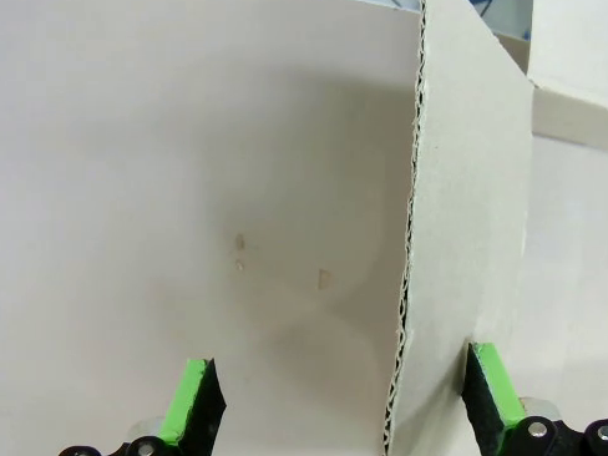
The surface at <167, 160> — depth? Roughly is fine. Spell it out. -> twenty-seven centimetres
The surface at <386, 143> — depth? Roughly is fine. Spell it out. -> twenty-nine centimetres
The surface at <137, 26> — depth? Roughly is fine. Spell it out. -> twenty-six centimetres
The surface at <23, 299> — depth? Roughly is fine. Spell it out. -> twenty-seven centimetres
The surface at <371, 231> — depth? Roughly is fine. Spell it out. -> twenty-nine centimetres
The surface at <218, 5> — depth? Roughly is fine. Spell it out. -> twenty-seven centimetres
